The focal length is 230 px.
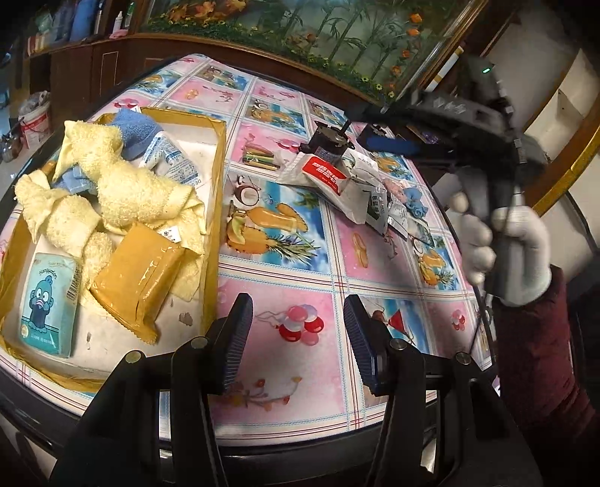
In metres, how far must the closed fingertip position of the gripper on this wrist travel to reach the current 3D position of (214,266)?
0.06

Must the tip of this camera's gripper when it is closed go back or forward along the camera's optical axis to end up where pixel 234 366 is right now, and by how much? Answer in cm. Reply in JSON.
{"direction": "back", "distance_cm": 5.3}

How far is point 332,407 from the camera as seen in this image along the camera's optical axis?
6.48 inches

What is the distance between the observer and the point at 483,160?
13.0cm

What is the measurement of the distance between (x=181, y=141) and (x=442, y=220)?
0.53 m

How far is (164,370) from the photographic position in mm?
62

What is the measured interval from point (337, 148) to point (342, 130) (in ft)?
0.12

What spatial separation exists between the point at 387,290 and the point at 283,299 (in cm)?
14.5

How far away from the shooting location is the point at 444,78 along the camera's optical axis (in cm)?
109.4

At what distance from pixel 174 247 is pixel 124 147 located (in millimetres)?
147

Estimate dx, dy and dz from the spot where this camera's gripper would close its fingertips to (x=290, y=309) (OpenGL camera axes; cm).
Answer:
(-0.6, -2.4, -7.5)

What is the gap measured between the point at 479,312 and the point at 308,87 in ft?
4.43

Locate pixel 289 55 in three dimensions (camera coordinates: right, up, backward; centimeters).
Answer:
(-4.3, 108.4, -99.1)

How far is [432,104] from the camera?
0.366ft

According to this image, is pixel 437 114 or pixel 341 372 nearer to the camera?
pixel 437 114

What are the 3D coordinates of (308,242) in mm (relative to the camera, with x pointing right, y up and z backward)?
(12, 3, -261)

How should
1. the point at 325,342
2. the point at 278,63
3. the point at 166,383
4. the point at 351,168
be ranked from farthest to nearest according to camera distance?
the point at 278,63 → the point at 351,168 → the point at 325,342 → the point at 166,383

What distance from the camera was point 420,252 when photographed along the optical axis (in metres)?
0.36

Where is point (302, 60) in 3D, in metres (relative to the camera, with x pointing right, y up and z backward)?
(0.028, 1.066, -1.023)

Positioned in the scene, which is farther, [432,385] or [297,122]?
[297,122]

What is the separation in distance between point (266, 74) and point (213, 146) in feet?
3.67

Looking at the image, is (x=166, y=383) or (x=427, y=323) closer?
(x=166, y=383)

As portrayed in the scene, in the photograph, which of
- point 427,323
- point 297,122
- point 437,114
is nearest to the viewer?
point 437,114

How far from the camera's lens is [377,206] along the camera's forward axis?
0.34 meters

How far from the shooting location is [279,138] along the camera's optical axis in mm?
369

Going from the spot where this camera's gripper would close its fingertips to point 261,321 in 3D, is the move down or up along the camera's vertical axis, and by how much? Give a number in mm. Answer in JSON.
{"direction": "down", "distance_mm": 30}
